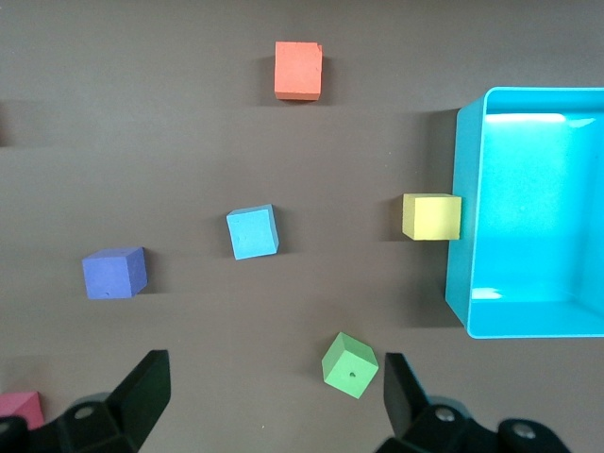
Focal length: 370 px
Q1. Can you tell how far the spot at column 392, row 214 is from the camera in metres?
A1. Estimated at 0.55 metres.

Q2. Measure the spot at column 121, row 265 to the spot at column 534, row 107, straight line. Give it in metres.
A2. That's roughly 0.61 metres.

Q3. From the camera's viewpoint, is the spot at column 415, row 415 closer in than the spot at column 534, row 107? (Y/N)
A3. Y

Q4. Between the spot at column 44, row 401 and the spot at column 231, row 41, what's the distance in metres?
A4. That's roughly 0.65 metres.

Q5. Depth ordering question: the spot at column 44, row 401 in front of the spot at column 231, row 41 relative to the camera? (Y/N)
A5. N

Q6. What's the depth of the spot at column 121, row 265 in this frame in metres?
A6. I'd say 0.50 metres.

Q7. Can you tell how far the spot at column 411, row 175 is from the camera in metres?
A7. I'd estimate 0.54 metres.

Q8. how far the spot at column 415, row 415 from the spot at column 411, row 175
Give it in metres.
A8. The distance is about 0.47 metres.

